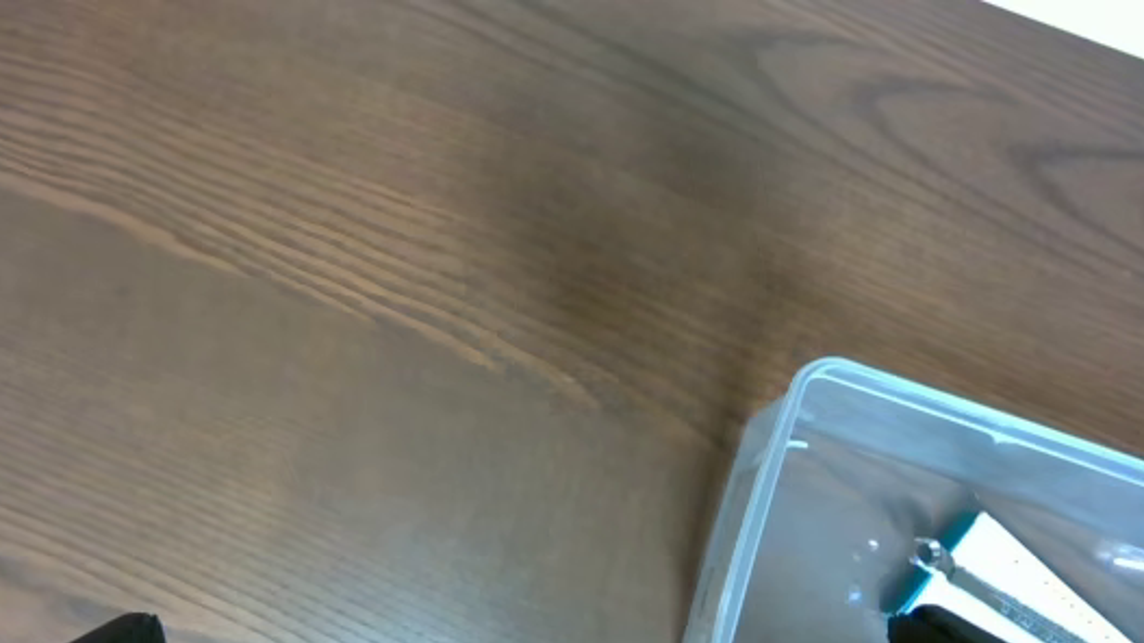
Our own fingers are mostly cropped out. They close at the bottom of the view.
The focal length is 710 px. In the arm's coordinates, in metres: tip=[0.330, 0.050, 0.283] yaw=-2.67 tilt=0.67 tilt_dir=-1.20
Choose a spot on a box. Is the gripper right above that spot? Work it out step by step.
Box: pixel (875, 455)
Spot straight below the gripper: (509, 565)
Offset right in the picture ≈ 0.208 m
Offset up in the picture ≈ 0.062 m
Picture right, in the arm's axes = (cos(yaw), sin(yaw)) = (cos(-2.67), sin(-2.67)) = (-0.891, -0.454)
Picture up, in the arm's axes = (-sin(yaw), cos(yaw)) = (0.454, -0.891)
Move = offset right × picture right + offset up × picture up = 0.208 × (-0.891, -0.454) + 0.062 × (0.454, -0.891) = (-0.157, -0.150) m
Target = tip + move = (0.330, 0.050) + (-0.157, -0.150) = (0.173, -0.100) m
Length of the move = √((-0.157)² + (-0.150)²) = 0.217 m
Lined up (within 0.02 m)? 0.217 ≥ 0.02, so no
